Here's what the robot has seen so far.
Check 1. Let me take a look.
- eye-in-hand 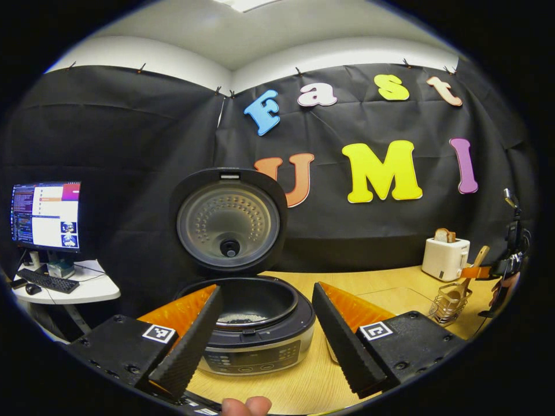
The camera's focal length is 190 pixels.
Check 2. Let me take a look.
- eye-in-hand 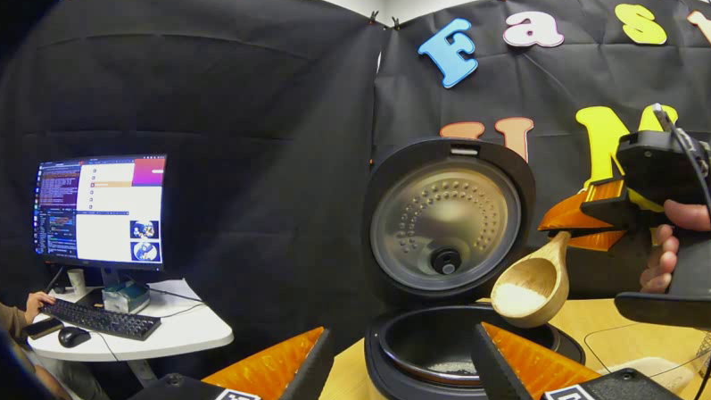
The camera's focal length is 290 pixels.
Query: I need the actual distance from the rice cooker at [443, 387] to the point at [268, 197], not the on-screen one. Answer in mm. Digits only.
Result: 811
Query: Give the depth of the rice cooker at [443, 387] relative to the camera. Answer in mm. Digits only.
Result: 171
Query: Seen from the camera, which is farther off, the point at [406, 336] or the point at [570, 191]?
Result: point at [570, 191]
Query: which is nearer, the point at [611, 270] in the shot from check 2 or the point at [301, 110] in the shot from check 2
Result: point at [611, 270] in the shot from check 2
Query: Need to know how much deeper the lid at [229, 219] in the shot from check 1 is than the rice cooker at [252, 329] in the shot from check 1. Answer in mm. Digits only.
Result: 157
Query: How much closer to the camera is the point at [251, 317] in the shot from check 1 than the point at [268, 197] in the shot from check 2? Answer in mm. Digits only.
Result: 565
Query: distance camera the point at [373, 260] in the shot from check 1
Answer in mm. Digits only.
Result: 680
